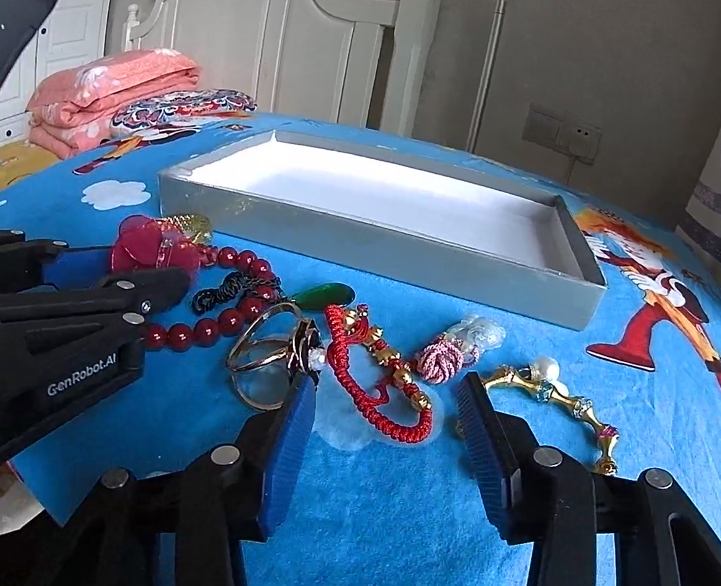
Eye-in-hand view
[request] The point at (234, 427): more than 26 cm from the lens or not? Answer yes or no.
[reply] no
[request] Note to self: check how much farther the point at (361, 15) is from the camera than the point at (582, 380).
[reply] About 61.4 cm further away.
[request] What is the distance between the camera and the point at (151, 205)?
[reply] Its depth is about 26.7 cm.
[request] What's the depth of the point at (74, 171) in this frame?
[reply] Depth: 32.6 cm.
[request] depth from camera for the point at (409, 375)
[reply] 14.8 cm or so.
